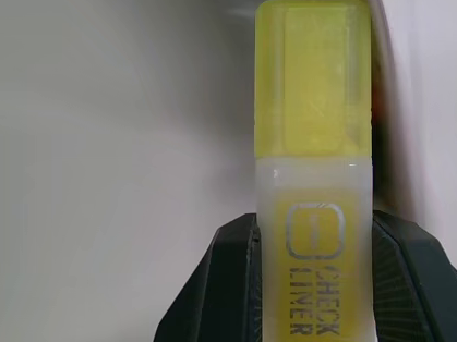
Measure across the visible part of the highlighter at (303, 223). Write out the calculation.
True span ~ 2.3 cm
Edge pixels: (257, 224), (371, 222)
Span in the image = sqrt((371 - 257)**2 + (224 - 222)**2) = 114 px
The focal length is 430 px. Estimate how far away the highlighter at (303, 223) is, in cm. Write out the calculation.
Distance = focal length * true span / span in the image = 430 * 2.3 / 114 = 8.7 cm
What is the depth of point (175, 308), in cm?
6.6
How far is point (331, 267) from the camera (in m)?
0.088
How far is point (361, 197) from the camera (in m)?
0.090
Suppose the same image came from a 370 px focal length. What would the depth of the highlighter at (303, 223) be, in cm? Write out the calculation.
Distance = focal length * true span / span in the image = 370 * 2.3 / 114 = 7.5 cm
